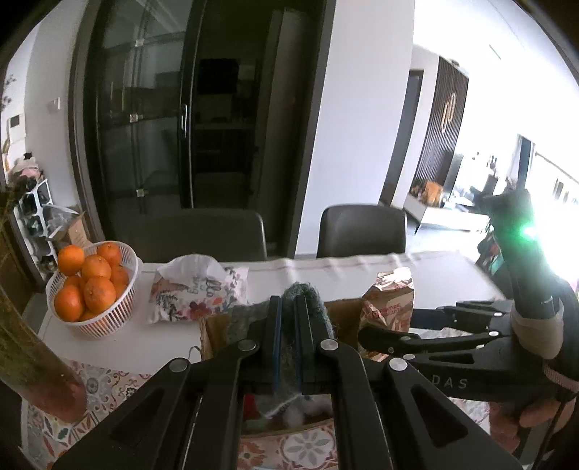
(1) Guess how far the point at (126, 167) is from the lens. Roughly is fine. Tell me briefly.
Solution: Roughly 1.11 m from the viewpoint.
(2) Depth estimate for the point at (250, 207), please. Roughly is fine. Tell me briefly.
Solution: Maybe 1.66 m.
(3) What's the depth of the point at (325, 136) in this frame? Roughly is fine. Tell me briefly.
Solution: Depth: 1.20 m.
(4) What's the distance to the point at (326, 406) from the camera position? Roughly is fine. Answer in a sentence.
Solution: I'd say 0.25 m.
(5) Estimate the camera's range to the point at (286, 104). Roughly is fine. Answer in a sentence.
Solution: Its depth is about 1.23 m.
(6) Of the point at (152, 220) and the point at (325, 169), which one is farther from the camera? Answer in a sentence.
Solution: I think the point at (325, 169).
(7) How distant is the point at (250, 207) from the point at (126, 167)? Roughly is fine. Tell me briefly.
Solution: approx 0.97 m
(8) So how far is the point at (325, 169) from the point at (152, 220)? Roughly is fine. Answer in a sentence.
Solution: They're about 1.11 m apart.
